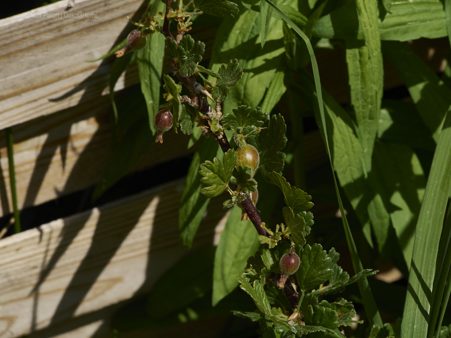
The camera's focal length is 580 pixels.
1. Does the tall green leaf blade at 193,192 surpass 0.83 cm in width?
a) Yes
b) No
a) Yes
2. Could you work out the distance between the berry with dried calyx at 288,266 and the tall green leaf blade at 193,192?
a) 10 cm
b) 6 cm
c) 15 cm
c) 15 cm
3. Before the grasp: does the berry with dried calyx at 288,266 fit within a 2 cm grip aperture?
a) Yes
b) No
a) Yes
4. what length is the berry with dried calyx at 288,266
No need to be exact.
2 cm
